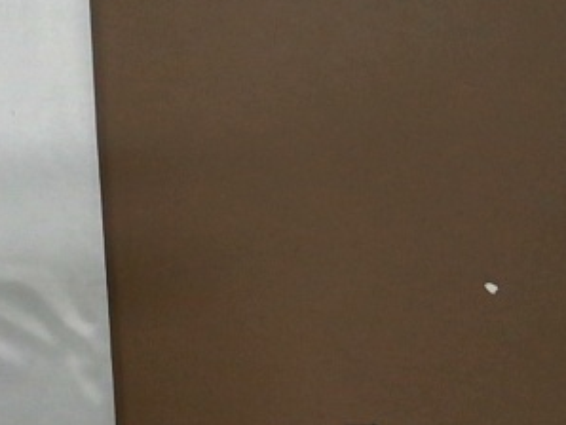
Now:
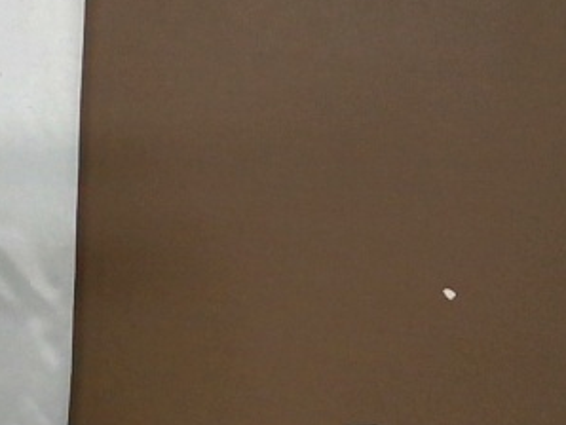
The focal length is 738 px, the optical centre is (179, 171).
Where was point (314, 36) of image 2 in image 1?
[326, 41]
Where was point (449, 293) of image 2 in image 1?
[490, 287]
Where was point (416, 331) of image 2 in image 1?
[461, 328]
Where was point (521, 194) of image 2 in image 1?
[553, 179]
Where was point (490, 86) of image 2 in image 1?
[511, 72]
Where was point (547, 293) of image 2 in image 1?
out of view
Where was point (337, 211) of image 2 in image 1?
[367, 215]
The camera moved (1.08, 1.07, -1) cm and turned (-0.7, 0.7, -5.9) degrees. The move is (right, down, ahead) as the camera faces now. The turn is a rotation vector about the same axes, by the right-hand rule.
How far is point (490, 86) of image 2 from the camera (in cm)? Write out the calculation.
In image 1: (511, 72)
Lens distortion: small
Without the rotation = (511, 72) rotated by (0.7, -0.7, 5.9) degrees = (510, 97)
Parallax in x = 510 - 490 = 20 px
Pixels from centre = 510 - 179 = 331 px
Depth = (focal length * move right - pixels from centre * move ahead) / parallax = (738 * 1.08 - 331 * (-1)) / 20 = (797.04 - (-331)) / 20 = 1128.04 / 20 = 56.4 cm
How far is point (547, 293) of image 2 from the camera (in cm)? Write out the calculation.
In image 1: out of view, so can't triangulate
Depth by eye: about 58.8 cm
